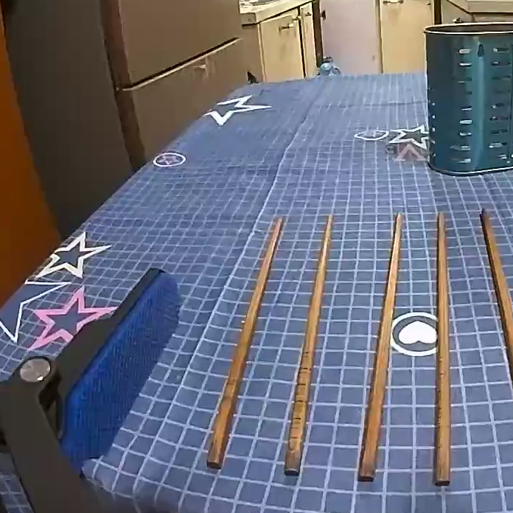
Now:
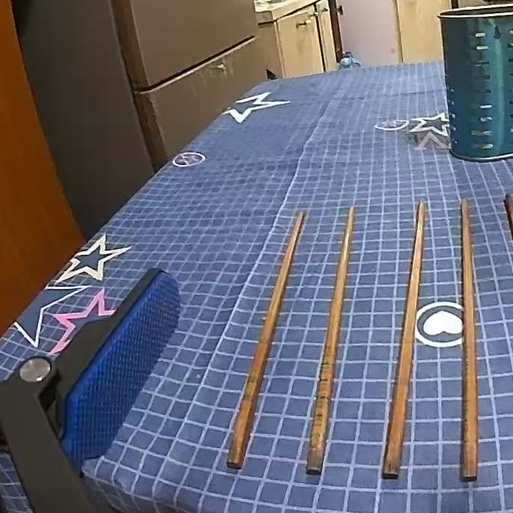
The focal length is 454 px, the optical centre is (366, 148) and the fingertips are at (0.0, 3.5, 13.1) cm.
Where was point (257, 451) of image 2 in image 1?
[236, 451]
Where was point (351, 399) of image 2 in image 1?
[328, 404]
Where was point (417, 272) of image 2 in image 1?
[393, 282]
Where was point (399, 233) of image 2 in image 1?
[376, 243]
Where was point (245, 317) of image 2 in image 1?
[224, 320]
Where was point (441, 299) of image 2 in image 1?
[417, 309]
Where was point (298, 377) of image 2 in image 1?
[276, 380]
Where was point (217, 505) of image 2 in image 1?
[197, 504]
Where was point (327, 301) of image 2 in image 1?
[305, 307]
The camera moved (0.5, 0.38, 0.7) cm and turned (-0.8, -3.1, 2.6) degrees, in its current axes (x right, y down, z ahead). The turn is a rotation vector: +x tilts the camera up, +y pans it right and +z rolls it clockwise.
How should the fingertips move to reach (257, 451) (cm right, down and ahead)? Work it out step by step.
Same point in image 1: (236, 451)
Lens distortion: too large to triangulate
Depth by eye ≈ 17.6 cm
Right of the camera ≈ -5.2 cm
Down from the camera ≈ 14.4 cm
Offset = (right, down, depth) - fingertips = (-5.2, 14.4, 17.6) - (0.0, 3.5, 13.1) = (-5.2, 10.9, 4.5) cm
Between the fingers? no
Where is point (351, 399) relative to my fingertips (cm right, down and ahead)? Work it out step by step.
Same point in image 1: (328, 404)
Lens distortion: too large to triangulate
Depth by eye ≈ 20.3 cm
Right of the camera ≈ -0.7 cm
Down from the camera ≈ 12.6 cm
Offset = (right, down, depth) - fingertips = (-0.7, 12.6, 20.3) - (0.0, 3.5, 13.1) = (-0.7, 9.1, 7.2) cm
Between the fingers? no
